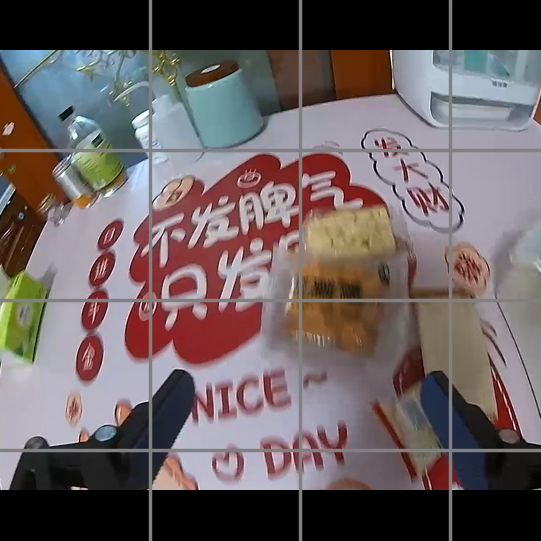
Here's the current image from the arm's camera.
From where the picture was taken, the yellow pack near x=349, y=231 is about 260mm away.
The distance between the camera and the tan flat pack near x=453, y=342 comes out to 185mm.
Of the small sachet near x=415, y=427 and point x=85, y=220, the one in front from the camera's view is the small sachet near x=415, y=427.
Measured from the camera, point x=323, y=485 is 171mm away.
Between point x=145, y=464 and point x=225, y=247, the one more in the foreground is point x=145, y=464.
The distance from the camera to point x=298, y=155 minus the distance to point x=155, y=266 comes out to 52mm.
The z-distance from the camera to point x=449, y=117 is 349mm.
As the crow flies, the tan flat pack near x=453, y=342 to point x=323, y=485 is 149mm.
